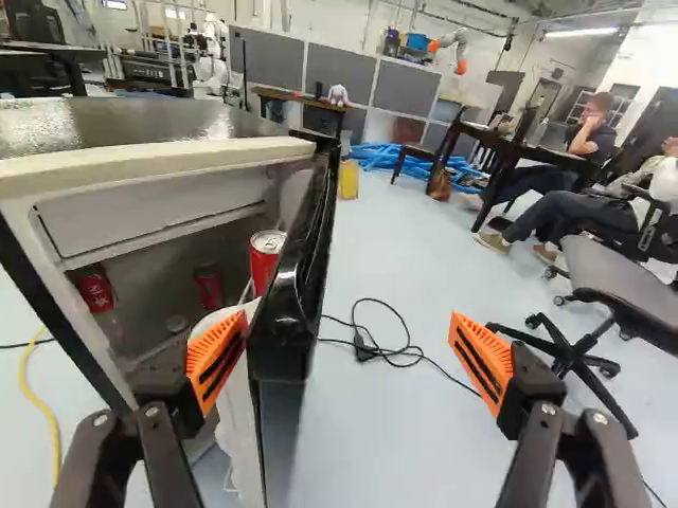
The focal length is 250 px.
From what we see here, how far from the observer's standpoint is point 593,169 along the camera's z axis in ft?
6.847

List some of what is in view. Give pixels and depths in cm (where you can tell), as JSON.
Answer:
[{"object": "office chair", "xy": [625, 286], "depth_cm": 80.9}, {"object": "red can", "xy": [267, 258]}, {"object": "half-open door", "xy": [288, 328]}, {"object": "black cable", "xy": [393, 359]}]

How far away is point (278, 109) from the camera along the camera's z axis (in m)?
3.176

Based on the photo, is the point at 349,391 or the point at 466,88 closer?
the point at 349,391

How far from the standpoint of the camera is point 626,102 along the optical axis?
492.3 centimetres

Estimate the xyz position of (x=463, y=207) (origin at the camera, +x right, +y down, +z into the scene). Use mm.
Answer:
(1286, -661, 2871)

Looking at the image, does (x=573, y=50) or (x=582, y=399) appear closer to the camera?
(x=582, y=399)

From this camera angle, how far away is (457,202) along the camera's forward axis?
295.1 cm

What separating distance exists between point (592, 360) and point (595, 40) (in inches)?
344.17

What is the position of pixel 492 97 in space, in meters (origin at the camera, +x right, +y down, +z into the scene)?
(1.964, -2.339, 3.459)

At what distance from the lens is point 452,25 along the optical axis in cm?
657.3

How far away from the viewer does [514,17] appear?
6444 millimetres

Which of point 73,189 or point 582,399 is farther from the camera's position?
point 582,399

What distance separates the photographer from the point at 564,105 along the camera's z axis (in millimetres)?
6491

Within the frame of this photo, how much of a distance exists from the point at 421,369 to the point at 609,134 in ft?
8.571

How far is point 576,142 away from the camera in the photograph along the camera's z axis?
2.072m

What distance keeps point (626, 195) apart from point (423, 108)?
278.2 centimetres

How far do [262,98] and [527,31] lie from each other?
822.2 centimetres
